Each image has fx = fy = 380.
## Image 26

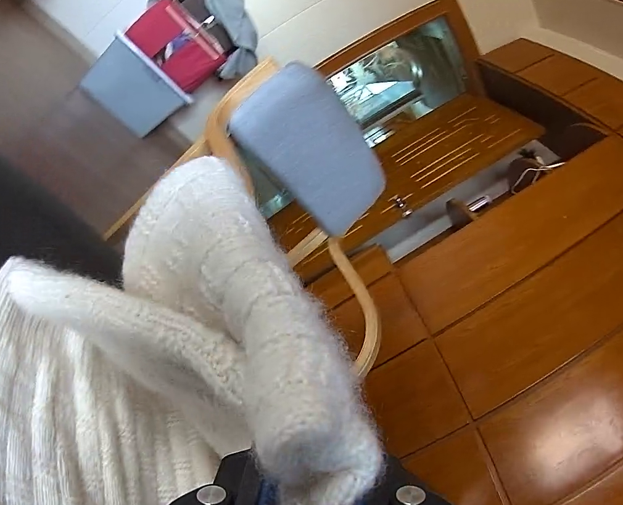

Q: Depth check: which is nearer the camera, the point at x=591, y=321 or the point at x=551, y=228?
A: the point at x=591, y=321
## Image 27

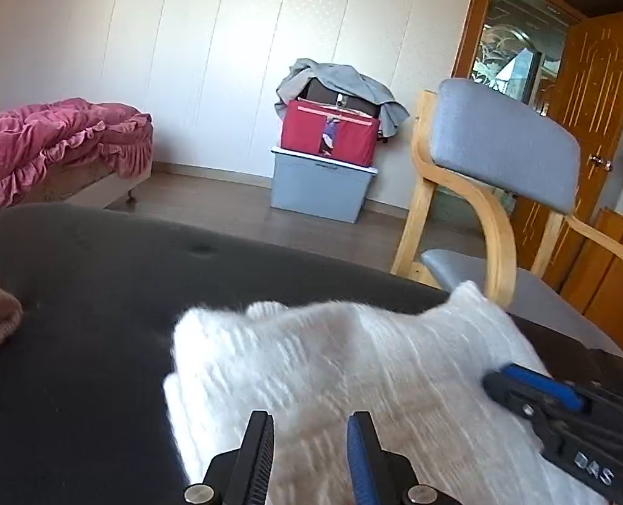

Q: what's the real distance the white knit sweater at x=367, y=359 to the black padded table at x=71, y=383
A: 0.18 m
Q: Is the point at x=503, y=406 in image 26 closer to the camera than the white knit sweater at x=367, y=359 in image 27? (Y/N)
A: N
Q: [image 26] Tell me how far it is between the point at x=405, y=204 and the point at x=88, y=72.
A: 1.81 m
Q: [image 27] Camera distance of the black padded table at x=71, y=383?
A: 0.19 m
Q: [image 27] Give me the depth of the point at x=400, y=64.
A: 2.03 m
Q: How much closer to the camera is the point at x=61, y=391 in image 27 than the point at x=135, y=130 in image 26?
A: 1.56 m
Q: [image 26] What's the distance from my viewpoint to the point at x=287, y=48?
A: 1.99 m
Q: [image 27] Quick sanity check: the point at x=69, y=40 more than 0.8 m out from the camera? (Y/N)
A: Y
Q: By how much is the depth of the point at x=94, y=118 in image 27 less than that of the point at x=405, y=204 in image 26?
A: 0.90 m
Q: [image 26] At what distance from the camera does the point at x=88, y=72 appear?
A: 1.47 m
